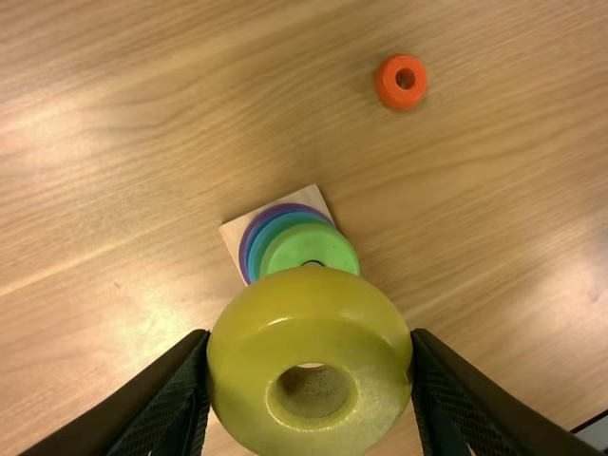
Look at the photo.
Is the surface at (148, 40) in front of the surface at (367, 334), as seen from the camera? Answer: no
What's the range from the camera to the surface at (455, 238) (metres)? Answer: approx. 0.338 m
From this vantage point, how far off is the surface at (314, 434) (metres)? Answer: approx. 0.083 m
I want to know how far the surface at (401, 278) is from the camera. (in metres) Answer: approx. 0.330 m
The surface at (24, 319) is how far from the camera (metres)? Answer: approx. 0.279 m
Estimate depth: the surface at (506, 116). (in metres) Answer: approx. 0.340 m
